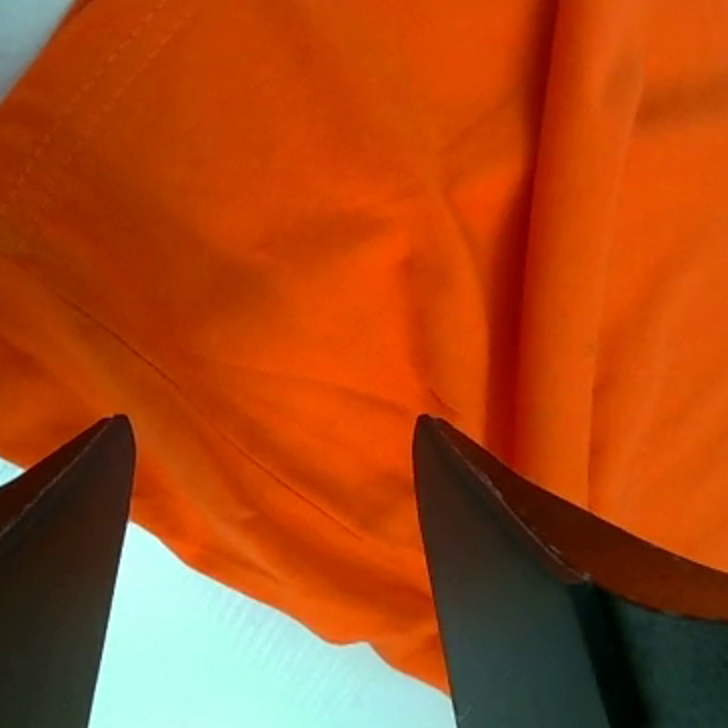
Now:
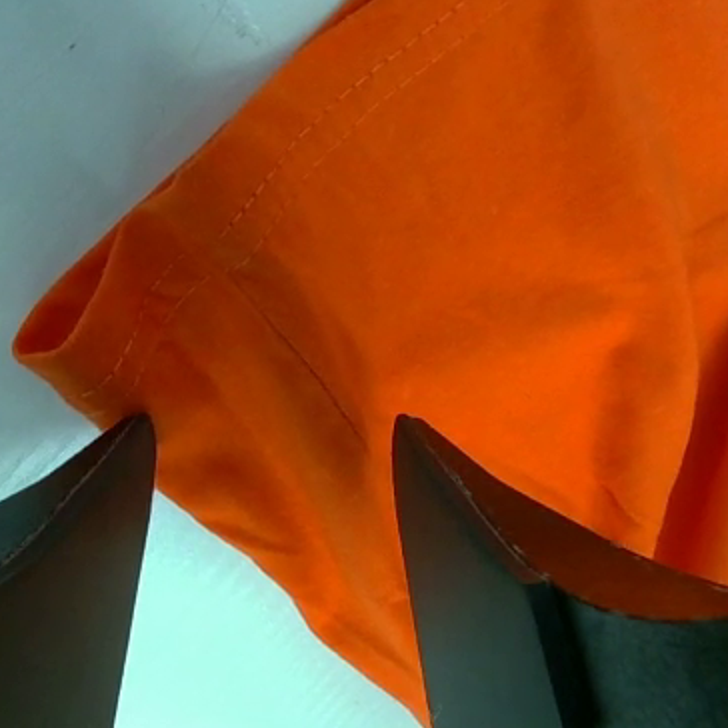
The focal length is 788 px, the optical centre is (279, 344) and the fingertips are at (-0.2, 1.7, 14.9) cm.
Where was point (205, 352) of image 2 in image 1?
[20, 333]
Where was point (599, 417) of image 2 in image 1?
[404, 325]
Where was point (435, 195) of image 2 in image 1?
[195, 159]
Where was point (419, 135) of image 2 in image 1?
[166, 109]
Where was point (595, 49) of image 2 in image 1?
[307, 6]
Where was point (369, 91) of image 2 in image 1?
[109, 79]
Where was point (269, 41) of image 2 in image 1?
[8, 51]
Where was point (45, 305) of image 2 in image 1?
out of view
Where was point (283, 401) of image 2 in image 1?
[93, 360]
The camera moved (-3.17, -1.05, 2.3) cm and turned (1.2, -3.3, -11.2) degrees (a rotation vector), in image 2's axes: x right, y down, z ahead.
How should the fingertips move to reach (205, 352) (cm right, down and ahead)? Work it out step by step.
In image 1: (20, 333)
Lens distortion: small
Without the rotation = (20, 333) rotated by (-1.2, 3.3, 11.2) degrees = (75, 305)
Disparity in x = 75 − 205 = -130 px
Pixels from centre = 75 − 279 = -204 px
Depth = (focal length × move right − pixels from centre × move ahead) / disparity = (788 × (-3.17) − (-204) × 2.3) / (-130) = (-2497.96 − (-469.2)) / (-130) = -2028.76 / (-130) = 15.6 cm
Right of the camera = (x − centre x) × depth / focal length = (205 − 279) × 15.6 / 788 = -1.5 cm
Down from the camera = (y − centre y) × depth / focal length = (352 − 344) × 15.6 / 788 = 0.2 cm
Offset = (right, down, depth) − fingertips = (-1.5, 0.2, 15.6) − (-0.2, 1.7, 14.9) = (-1.3, -1.5, 0.7) cm
Between the fingers? no
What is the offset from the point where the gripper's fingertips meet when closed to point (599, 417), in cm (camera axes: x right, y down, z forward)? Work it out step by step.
In image 1: (404, 325)
Lens distortion: small
Without the rotation = (404, 325) rotated by (-1.2, 3.3, 11.2) degrees = (450, 371)
Disparity in x = 450 − 599 = -149 px
Pixels from centre = 450 − 279 = 171 px
Depth = (focal length × move right − pixels from centre × move ahead) / disparity = (788 × (-3.17) − 171 × 2.3) / (-149) = (-2497.96 − 393.3) / (-149) = -2891.26 / (-149) = 19.4 cm
Right of the camera = (x − centre x) × depth / focal length = (599 − 279) × 19.4 / 788 = 7.9 cm
Down from the camera = (y − centre y) × depth / focal length = (417 − 344) × 19.4 / 788 = 1.8 cm
Offset = (right, down, depth) − fingertips = (7.9, 1.8, 19.4) − (-0.2, 1.7, 14.9) = (8.1, 0.1, 4.5) cm
Between the fingers? no
